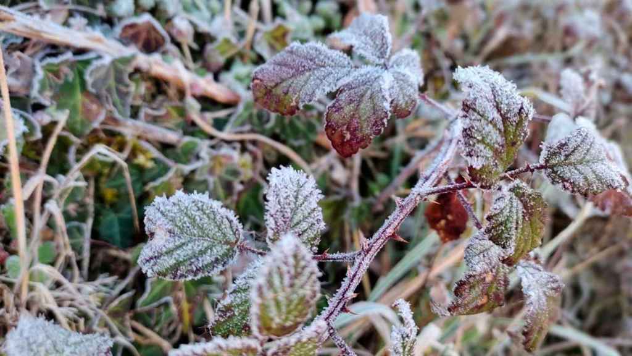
So how far away from us is the purple-tinged leaf near (491, 122) in this picture?
About 13.5 in from the camera.
how long is the purple-tinged leaf near (491, 122)
It's about 1.9 in long.
From this photo, how wide is the purple-tinged leaf near (491, 122)?
Maybe 1.1 in.
